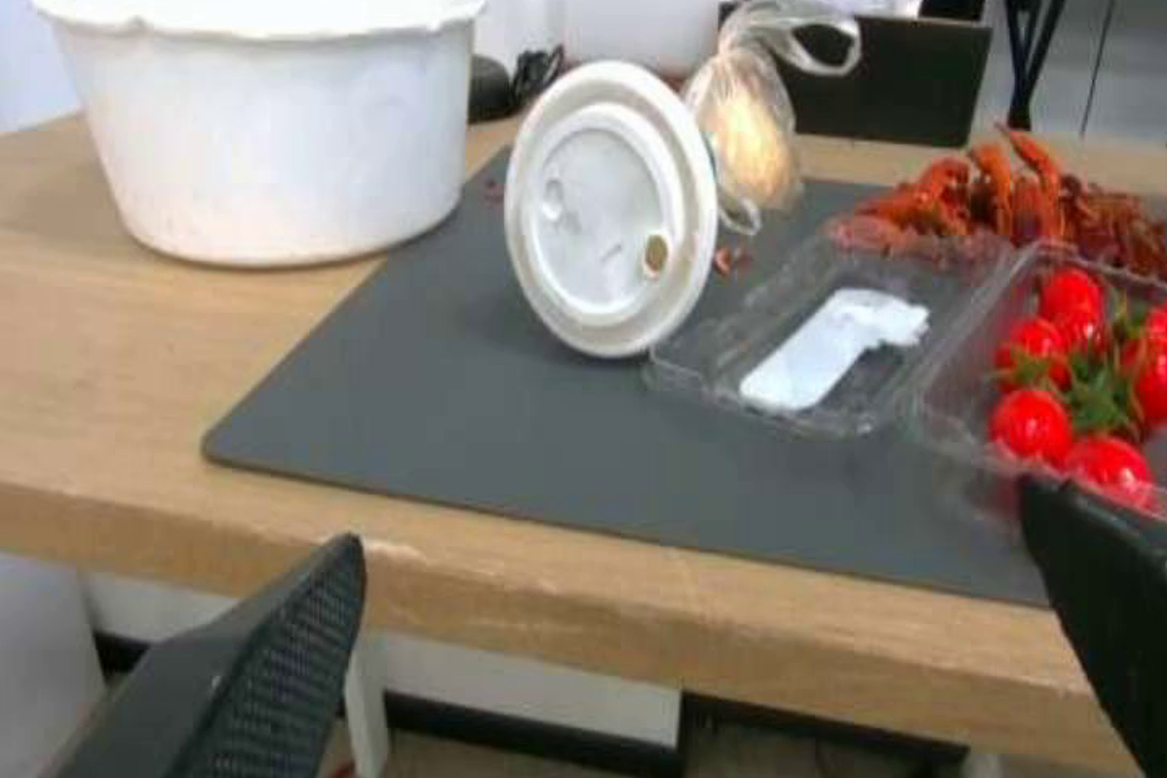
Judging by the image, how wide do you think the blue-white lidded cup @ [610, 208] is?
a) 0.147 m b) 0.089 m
b)
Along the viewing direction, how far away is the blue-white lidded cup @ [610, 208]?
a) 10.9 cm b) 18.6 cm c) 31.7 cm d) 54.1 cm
c)
